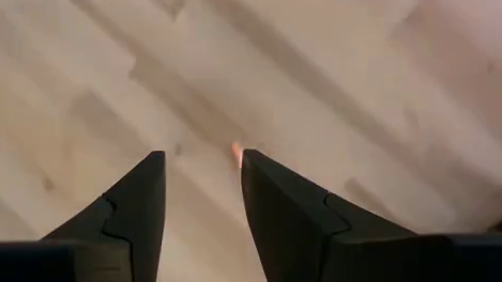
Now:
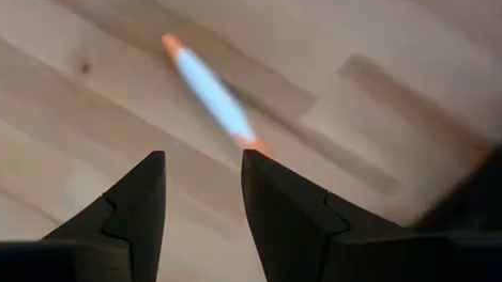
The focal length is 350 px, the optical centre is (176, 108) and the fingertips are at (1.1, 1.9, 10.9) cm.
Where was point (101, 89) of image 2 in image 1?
[185, 168]
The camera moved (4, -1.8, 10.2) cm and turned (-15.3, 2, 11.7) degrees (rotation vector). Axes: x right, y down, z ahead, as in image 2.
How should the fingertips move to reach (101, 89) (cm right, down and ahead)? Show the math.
Same point in image 1: (185, 168)
Lens distortion: small
Corrected for the turn = (185, 168) rotated by (15.3, -2, -11.7) degrees = (175, 73)
Shift in x = 175 − 101 = 74 px
Pixels from centre = 175 − 176 = -1 px
Depth = (focal length × move right − pixels from centre × move ahead) ÷ shift = (350 × 4 − (-1) × 10.2) ÷ 74 = (1400 − (-10.2)) ÷ 74 = 1410.2 ÷ 74 = 19.1 cm
Right of the camera = (x − centre x) × depth ÷ focal length = (101 − 176) × 19.1 ÷ 350 = -4.1 cm
Down from the camera = (y − centre y) × depth ÷ focal length = (89 − 108) × 19.1 ÷ 350 = -1.0 cm
From the fingertips = (right, down, depth) − fingertips = (-4.1, -1.0, 19.1) − (1.1, 1.9, 10.9) = (-5.2, -2.9, 8.2) cm
Between the fingers? no
